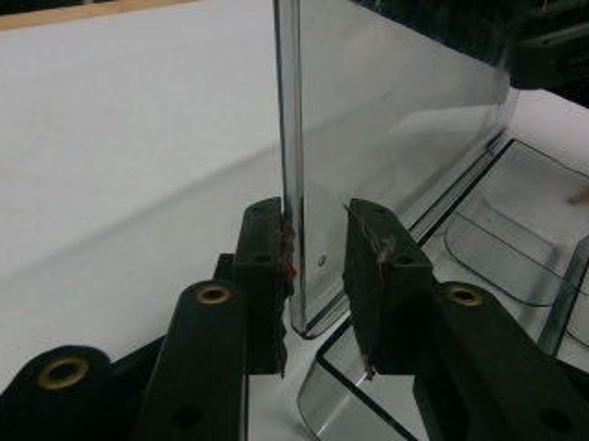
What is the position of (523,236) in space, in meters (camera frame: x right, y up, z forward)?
(0.131, -0.009, 0.234)

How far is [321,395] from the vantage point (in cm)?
11.6

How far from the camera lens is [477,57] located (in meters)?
0.17

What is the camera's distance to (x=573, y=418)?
4.9 cm

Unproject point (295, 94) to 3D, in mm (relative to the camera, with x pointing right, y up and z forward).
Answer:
(0, 26, 82)

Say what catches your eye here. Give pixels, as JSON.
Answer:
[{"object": "lid", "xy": [402, 101]}]

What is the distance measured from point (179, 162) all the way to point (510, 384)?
20.2cm

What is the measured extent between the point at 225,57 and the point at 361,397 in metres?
0.30

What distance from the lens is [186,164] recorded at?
22.5 cm

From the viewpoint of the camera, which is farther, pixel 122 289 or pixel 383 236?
pixel 122 289

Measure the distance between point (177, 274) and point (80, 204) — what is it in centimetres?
6.4

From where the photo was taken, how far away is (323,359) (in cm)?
10.5

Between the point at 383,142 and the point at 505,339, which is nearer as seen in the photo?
the point at 505,339

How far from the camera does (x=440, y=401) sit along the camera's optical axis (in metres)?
0.07

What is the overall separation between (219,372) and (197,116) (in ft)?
0.75

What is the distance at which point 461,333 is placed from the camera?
64mm

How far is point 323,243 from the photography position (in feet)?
0.35

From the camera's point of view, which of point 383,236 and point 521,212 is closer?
point 383,236
